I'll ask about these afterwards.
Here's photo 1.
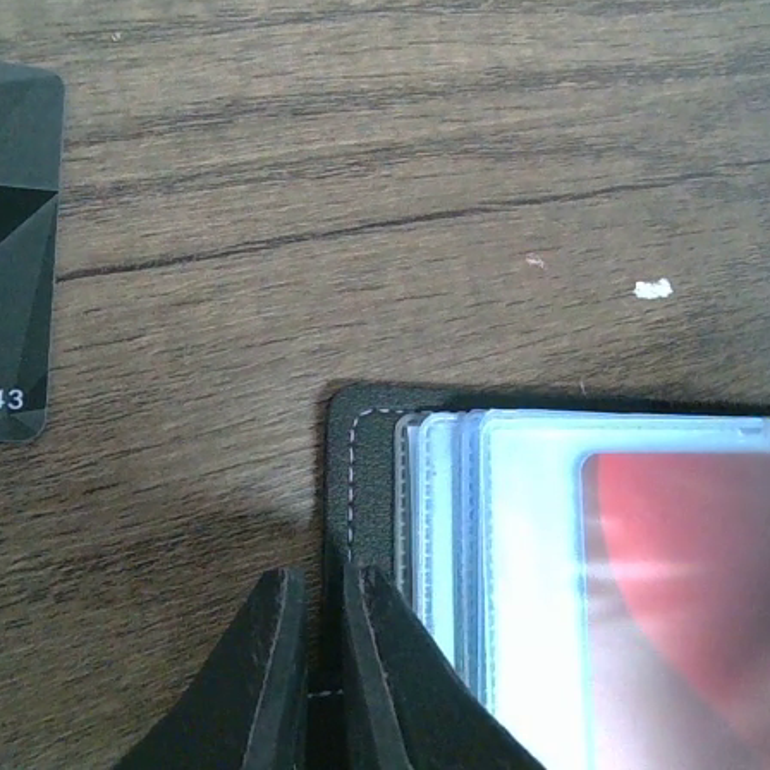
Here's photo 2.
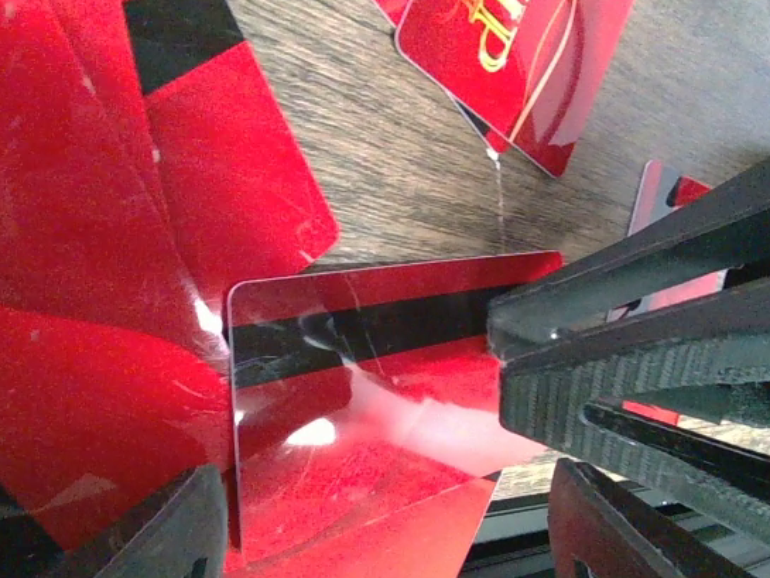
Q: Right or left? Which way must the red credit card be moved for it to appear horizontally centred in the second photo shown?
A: left
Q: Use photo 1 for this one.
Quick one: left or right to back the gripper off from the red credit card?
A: left
